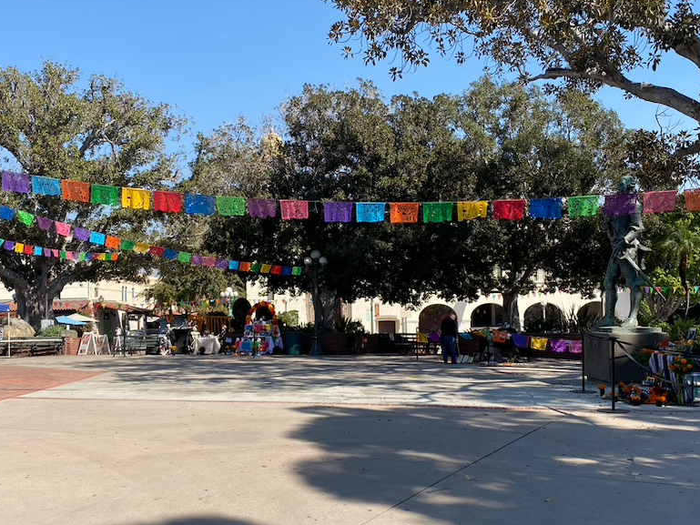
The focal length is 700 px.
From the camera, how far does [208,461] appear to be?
7109mm

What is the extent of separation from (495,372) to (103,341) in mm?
17232

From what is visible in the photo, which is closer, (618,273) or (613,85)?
(613,85)

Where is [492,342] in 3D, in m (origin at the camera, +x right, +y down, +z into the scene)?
(4.46, 2.51, 21.75)

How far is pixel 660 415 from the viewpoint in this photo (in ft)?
34.6

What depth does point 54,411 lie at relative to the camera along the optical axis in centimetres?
1090

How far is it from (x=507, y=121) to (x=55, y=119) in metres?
18.2

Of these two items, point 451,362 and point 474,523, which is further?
point 451,362

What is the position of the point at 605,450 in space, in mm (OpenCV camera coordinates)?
(2852, 2102, 7756)

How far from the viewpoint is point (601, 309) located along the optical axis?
4609 centimetres

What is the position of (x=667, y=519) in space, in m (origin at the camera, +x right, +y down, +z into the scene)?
(2.38, 1.93, 5.21)

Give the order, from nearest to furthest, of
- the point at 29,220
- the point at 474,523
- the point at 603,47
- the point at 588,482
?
the point at 474,523 < the point at 588,482 < the point at 603,47 < the point at 29,220

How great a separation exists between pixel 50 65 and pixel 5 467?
87.0ft

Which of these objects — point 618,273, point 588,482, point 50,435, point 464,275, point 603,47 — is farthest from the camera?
point 464,275

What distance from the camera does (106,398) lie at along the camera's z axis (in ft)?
41.9

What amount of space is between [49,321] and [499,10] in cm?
2575

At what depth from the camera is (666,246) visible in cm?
3024

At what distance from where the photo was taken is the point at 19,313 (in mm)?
33204

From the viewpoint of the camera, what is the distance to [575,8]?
38.1ft

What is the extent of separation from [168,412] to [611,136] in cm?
2069

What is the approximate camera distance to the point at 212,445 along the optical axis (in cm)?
799

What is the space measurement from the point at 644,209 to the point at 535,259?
1114 cm

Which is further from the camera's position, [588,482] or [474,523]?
[588,482]
